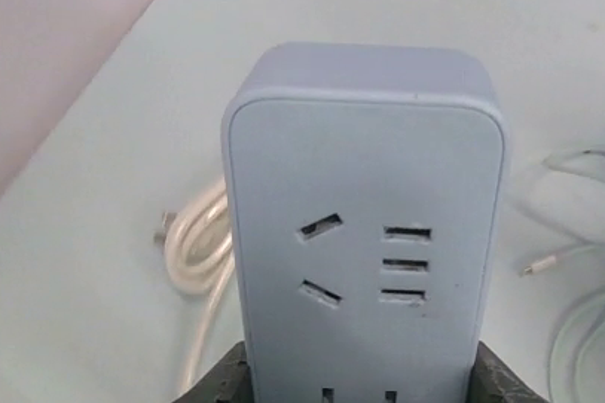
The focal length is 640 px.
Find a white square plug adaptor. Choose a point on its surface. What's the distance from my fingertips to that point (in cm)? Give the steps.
Where the fingertips would meet: pixel (367, 355), depth: about 14.9 cm
White square plug adaptor: pixel (363, 130), depth: about 9.7 cm
Ahead = object depth - fingertip depth = 9.7 - 14.9 = -5.2 cm
Right of the fingertips: about 0.0 cm
Down from the fingertips: about -4.1 cm
Total distance = sqrt(ahead^2 + right^2 + down^2) = sqrt((-5.2)^2 + 0.0^2 + (-4.1)^2) = 6.6 cm
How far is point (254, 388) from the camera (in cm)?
12.1
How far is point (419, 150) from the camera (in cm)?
10.0
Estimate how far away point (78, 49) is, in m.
0.504
